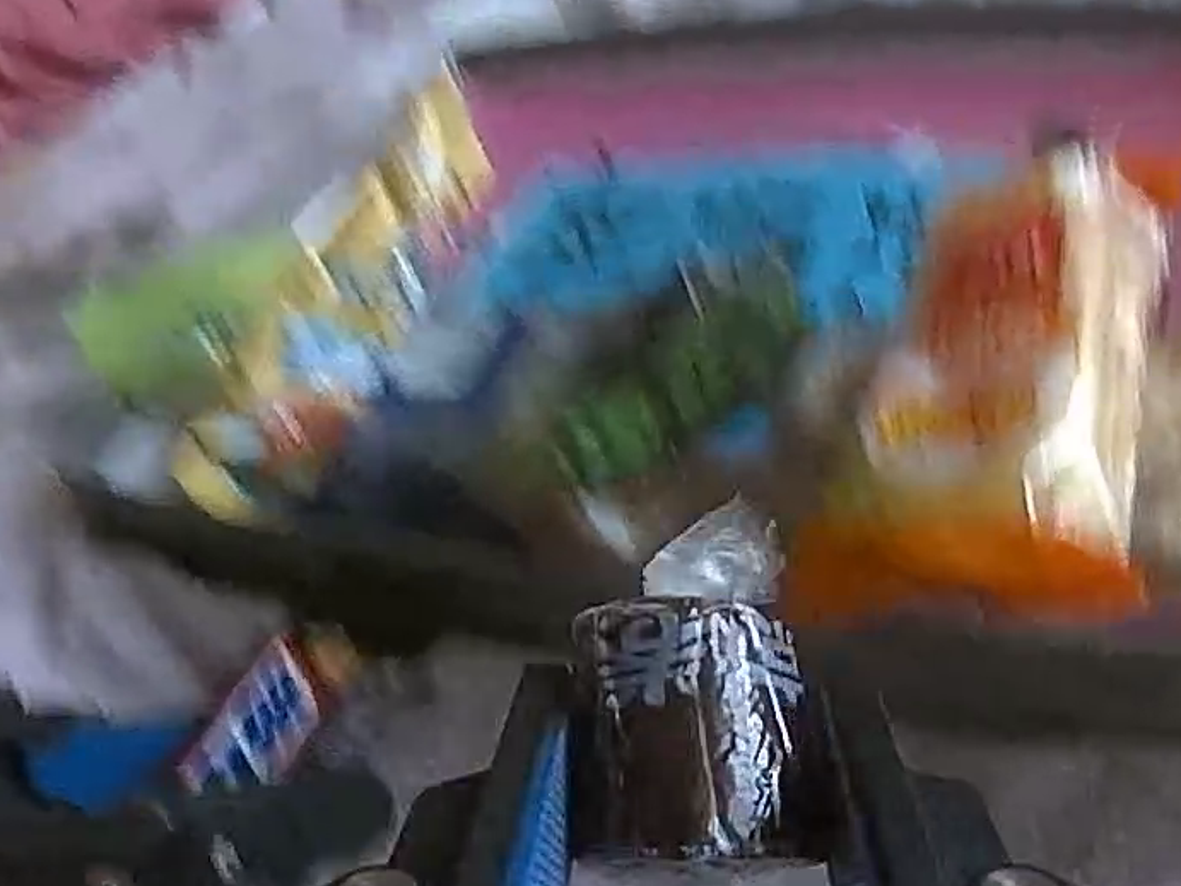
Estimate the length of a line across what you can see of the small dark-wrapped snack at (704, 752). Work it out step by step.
Actual size ~ 2.9 cm
Edges: (704, 599), (704, 861)
Apparent size = 861 - 599 = 262 px
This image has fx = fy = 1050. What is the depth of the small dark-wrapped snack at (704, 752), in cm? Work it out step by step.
Distance = focal length * actual size / apparent size = 1050 * 2.9 / 262 = 11.6 cm
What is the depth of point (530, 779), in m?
0.095
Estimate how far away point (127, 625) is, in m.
0.220
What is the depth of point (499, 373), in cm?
22.3
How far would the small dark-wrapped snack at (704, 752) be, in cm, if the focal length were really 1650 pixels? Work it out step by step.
Distance = focal length * actual size / apparent size = 1650 * 2.9 / 262 = 18.3 cm
